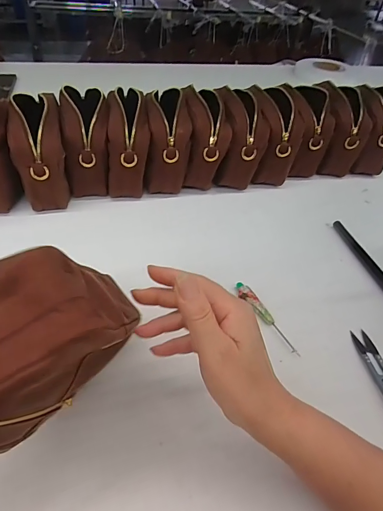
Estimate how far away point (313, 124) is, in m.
0.644
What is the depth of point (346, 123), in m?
0.655
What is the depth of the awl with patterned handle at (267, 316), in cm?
42.5
